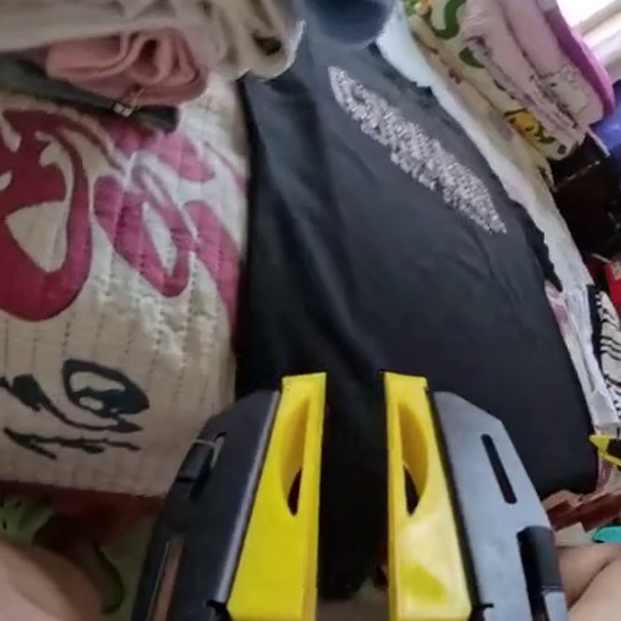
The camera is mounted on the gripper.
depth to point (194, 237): 8.3 inches
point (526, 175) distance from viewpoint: 49.0 inches
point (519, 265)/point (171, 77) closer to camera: Point (171, 77)
